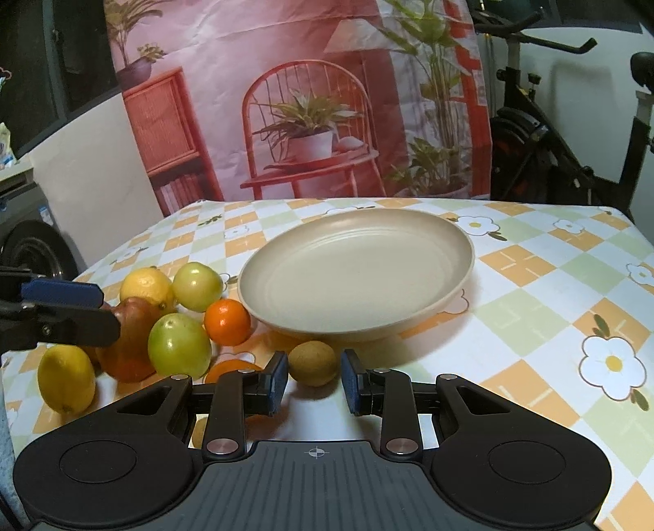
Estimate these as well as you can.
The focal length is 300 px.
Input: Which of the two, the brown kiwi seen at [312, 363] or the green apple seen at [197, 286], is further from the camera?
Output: the green apple
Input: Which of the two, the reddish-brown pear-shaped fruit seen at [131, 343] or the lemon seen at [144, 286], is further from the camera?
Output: the lemon
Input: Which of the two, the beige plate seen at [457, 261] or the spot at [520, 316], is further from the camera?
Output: the beige plate seen at [457, 261]
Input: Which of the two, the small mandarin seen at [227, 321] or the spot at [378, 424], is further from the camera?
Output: the small mandarin seen at [227, 321]
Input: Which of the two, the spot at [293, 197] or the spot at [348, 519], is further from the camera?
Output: the spot at [293, 197]
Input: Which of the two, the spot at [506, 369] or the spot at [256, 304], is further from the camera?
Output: the spot at [256, 304]
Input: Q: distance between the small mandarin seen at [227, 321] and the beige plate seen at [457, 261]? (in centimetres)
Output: I'd say 18.2 cm.
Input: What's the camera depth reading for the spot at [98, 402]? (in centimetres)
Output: Maybe 19.0 cm.
